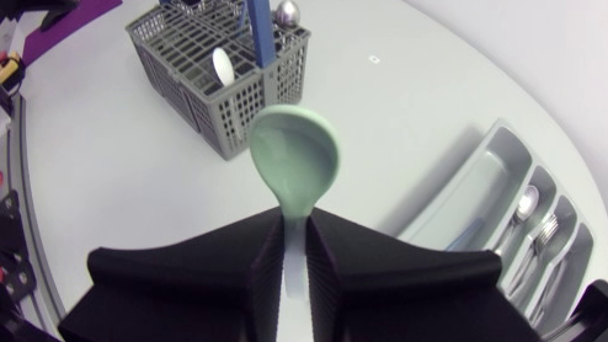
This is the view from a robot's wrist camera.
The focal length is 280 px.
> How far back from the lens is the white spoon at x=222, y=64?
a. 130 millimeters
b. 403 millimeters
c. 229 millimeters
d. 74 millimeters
c
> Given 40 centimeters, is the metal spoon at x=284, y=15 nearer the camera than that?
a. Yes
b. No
a
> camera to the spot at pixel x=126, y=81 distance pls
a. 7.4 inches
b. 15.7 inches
b
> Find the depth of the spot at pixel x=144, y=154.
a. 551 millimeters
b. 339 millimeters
b
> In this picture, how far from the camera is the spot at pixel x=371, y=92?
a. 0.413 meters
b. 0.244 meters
a
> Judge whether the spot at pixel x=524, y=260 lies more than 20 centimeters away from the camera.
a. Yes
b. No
a
